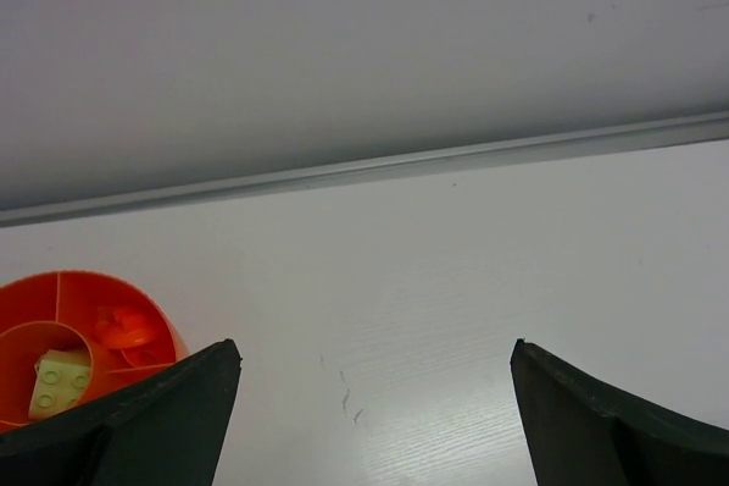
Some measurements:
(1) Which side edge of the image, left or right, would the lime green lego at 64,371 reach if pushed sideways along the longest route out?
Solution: Right
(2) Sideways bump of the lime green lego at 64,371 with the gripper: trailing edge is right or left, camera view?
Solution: Right
